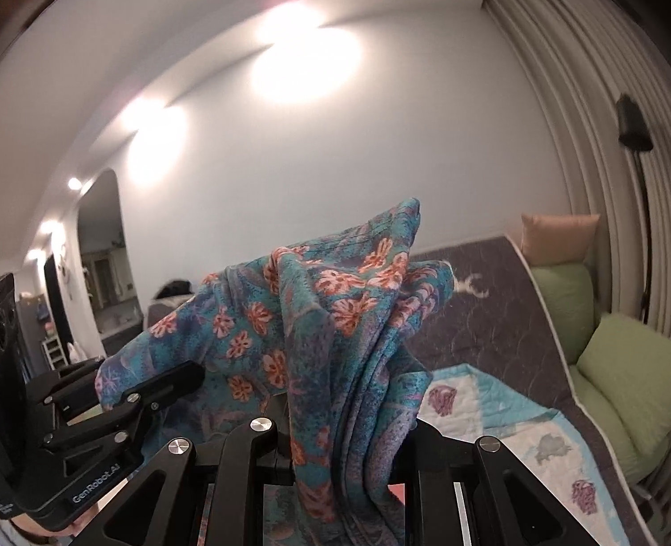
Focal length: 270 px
Looking at this photo, what's the depth of the spot at pixel (152, 112)? Round it. Depth: 1.4 m.
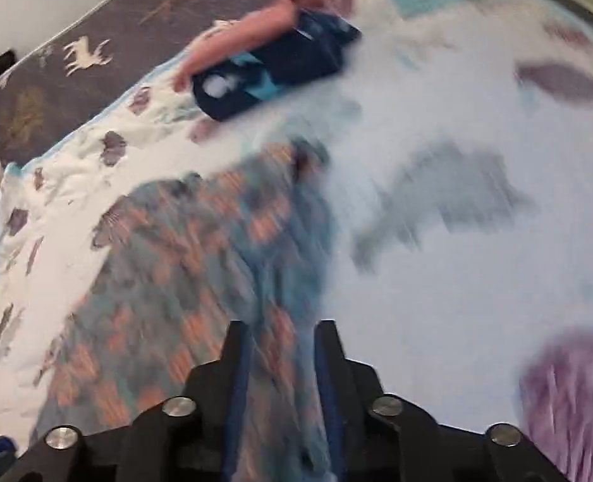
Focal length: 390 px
Looking at this photo, what's the depth of the spot at pixel (588, 195)? Round it. Depth: 0.2 m.
